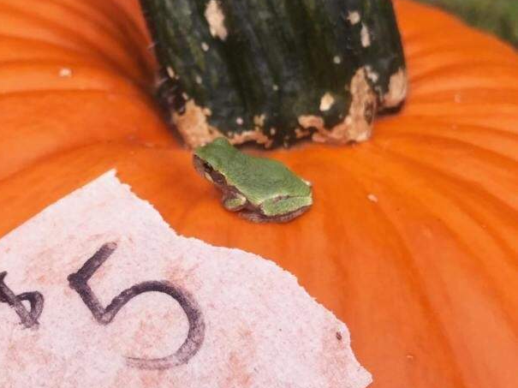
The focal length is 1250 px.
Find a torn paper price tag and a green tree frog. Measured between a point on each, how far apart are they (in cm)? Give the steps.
Torn paper price tag: pixel (137, 374), depth: about 18.8 cm
Green tree frog: pixel (253, 183), depth: about 20.3 cm
Offset across the image: about 3.4 cm
Depth offset = 20.3 - 18.8 = 1.5 cm
Total distance = sqrt(offset across the image^2 + depth offset^2) = sqrt(3.4^2 + 1.5^2) = 3.7 cm
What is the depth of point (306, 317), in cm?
19.2
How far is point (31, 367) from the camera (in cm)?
18.9
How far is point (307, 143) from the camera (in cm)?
23.1
